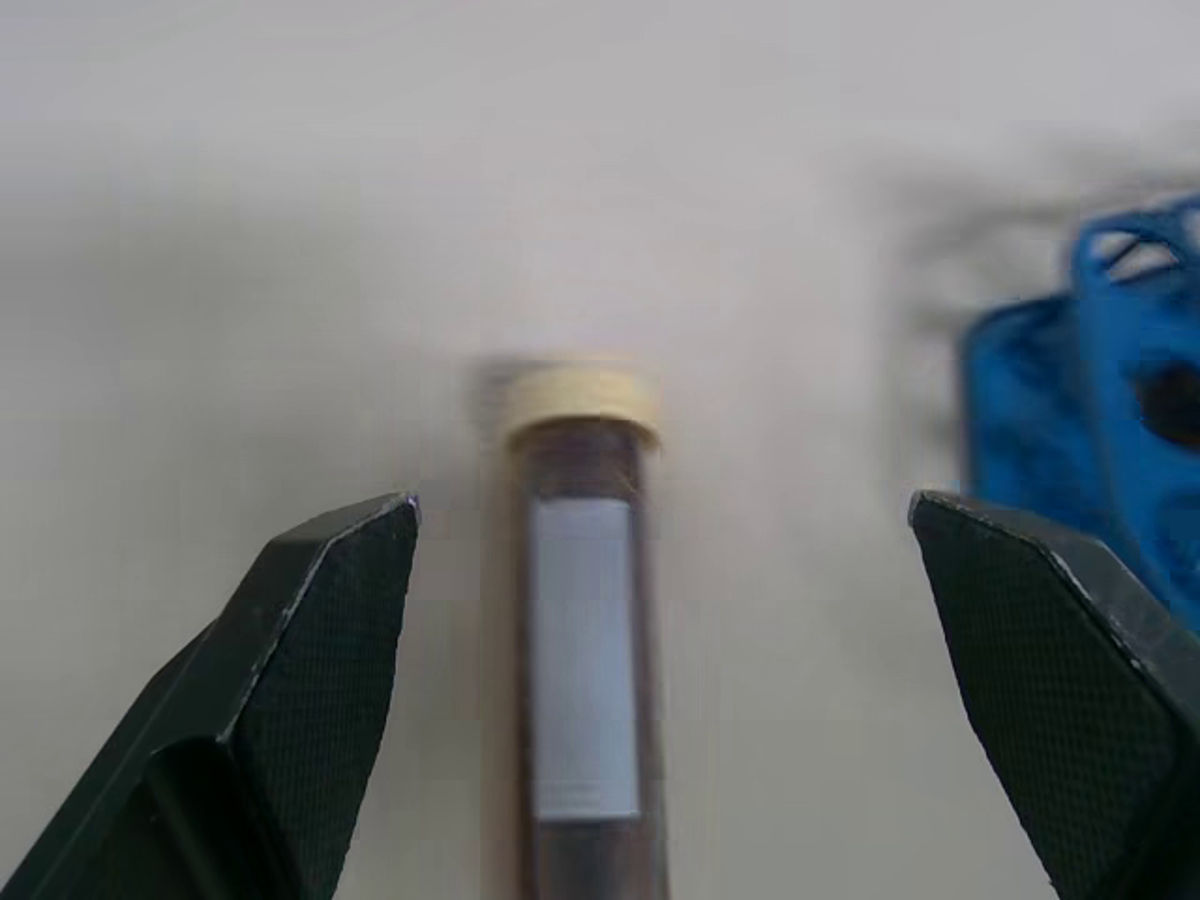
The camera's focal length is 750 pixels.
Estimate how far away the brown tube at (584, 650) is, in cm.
14.4
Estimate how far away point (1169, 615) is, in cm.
6.5
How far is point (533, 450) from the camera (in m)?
0.159
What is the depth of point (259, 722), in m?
0.060
